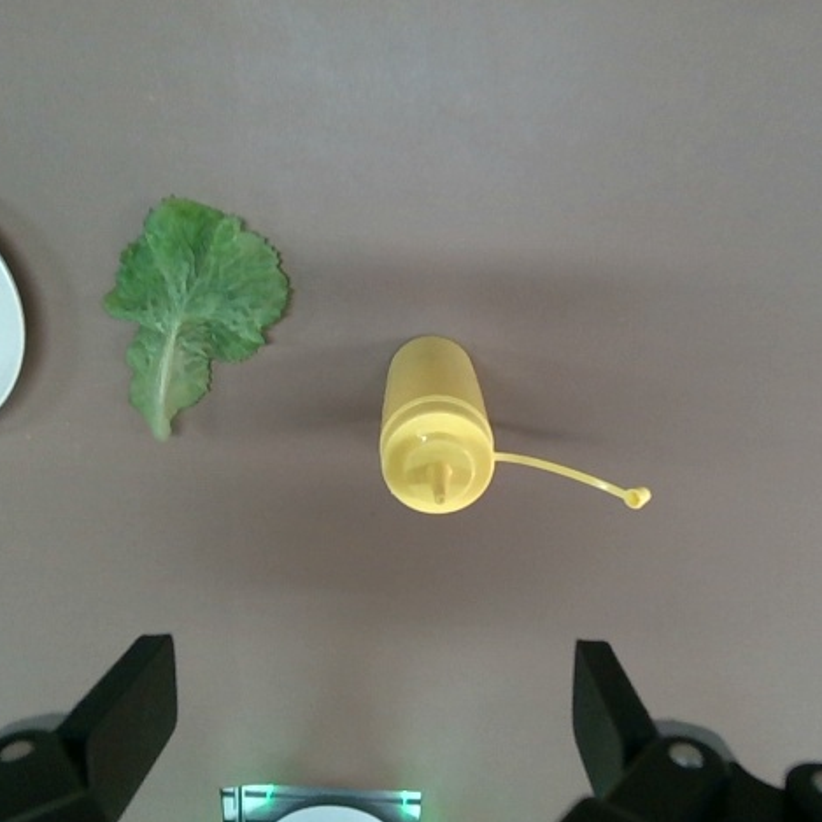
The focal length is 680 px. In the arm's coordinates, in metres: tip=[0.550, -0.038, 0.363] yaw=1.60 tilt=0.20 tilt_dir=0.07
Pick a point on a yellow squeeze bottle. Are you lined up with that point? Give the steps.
Yellow squeeze bottle: pixel (439, 440)
Where the gripper would land: (401, 337)
Offset right in the image ≈ 0.021 m
Offset up in the image ≈ -0.020 m
Image right, in the arm's axes = (cos(yaw), sin(yaw)) = (cos(1.60), sin(1.60)) = (-0.029, 1.000)
Image up, in the arm's axes = (-sin(yaw), cos(yaw)) = (-1.000, -0.029)
Move = offset right × image right + offset up × image up = 0.021 × (-0.029, 1.000) + (-0.020) × (-1.000, -0.029) = (0.019, 0.022) m
Goal = tip + move = (0.550, -0.038) + (0.019, 0.022) = (0.569, -0.016) m
Distance to move = √(0.019² + 0.022²) = 0.029 m
Lined up (within 0.02 m)? 0.029 ≥ 0.02, so no
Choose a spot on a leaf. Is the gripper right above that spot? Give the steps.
Leaf: pixel (200, 283)
Where the gripper would land: (401, 337)
Offset right in the image ≈ -0.142 m
Offset up in the image ≈ 0.045 m
Image right, in the arm's axes = (cos(yaw), sin(yaw)) = (cos(1.60), sin(1.60)) = (-0.029, 1.000)
Image up, in the arm's axes = (-sin(yaw), cos(yaw)) = (-1.000, -0.029)
Move = offset right × image right + offset up × image up = -0.142 × (-0.029, 1.000) + 0.045 × (-1.000, -0.029) = (-0.041, -0.143) m
Goal = tip + move = (0.550, -0.038) + (-0.041, -0.143) = (0.509, -0.181) m
Distance to move = √((-0.041)² + (-0.143)²) = 0.149 m
Lined up (within 0.02 m)? 0.149 ≥ 0.02, so no
